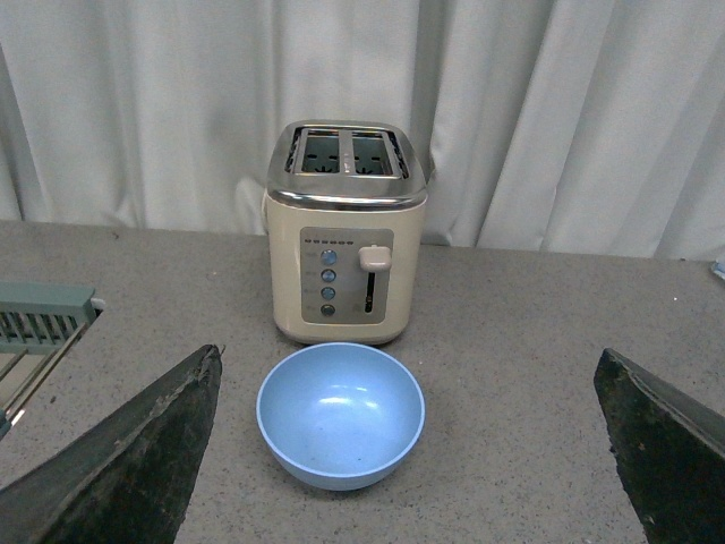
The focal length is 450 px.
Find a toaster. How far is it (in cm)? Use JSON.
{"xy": [358, 261], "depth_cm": 42.0}
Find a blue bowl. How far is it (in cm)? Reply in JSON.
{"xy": [341, 408], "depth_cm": 42.3}
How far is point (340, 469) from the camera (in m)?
0.374
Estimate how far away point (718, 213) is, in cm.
67.6
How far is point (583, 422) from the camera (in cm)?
43.1
